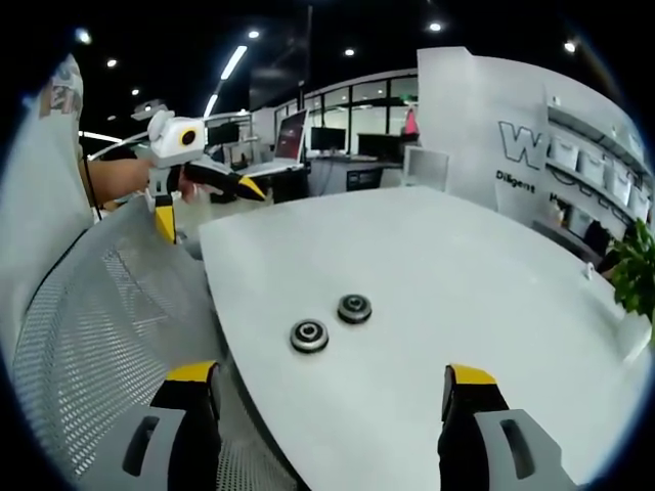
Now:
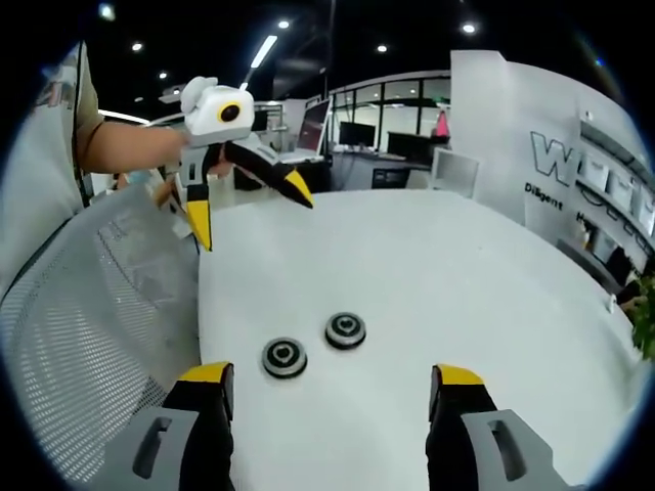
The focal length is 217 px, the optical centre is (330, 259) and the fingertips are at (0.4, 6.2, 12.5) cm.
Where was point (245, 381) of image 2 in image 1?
[276, 359]
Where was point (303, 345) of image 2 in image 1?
[323, 323]
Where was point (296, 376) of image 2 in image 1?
[321, 350]
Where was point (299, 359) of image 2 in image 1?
[323, 335]
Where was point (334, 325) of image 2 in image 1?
[345, 305]
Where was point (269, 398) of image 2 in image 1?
[301, 372]
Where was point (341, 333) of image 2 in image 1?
[352, 310]
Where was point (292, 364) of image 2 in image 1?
[317, 339]
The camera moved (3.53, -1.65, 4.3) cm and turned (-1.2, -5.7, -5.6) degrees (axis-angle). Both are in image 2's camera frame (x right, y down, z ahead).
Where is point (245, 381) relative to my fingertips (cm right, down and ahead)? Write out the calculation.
Same point in image 1: (276, 359)
Lens distortion: too large to triangulate
Depth: about 17.4 cm
Right of the camera: about -8.2 cm
Down from the camera: about 11.8 cm
Offset = (right, down, depth) - fingertips = (-8.2, 11.8, 17.4) - (0.4, 6.2, 12.5) = (-8.6, 5.6, 4.9) cm
Between the fingers? no
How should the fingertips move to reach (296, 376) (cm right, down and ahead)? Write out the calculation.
Same point in image 1: (321, 350)
Lens distortion: too large to triangulate
Depth: about 18.6 cm
Right of the camera: about -3.3 cm
Down from the camera: about 11.4 cm
Offset = (right, down, depth) - fingertips = (-3.3, 11.4, 18.6) - (0.4, 6.2, 12.5) = (-3.7, 5.2, 6.1) cm
Between the fingers? no
